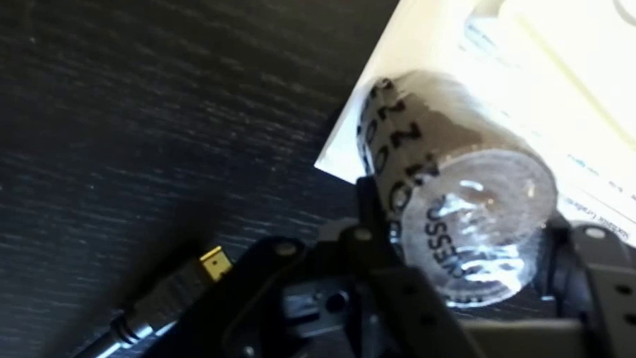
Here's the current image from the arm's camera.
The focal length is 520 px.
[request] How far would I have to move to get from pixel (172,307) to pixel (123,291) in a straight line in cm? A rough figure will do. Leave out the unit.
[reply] 2
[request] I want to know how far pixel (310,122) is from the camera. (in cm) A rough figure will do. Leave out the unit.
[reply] 20
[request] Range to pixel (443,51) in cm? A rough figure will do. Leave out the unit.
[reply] 21
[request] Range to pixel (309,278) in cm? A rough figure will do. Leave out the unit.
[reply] 12
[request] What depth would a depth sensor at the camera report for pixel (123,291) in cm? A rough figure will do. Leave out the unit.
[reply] 21
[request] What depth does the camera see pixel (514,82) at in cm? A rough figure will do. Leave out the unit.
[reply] 22
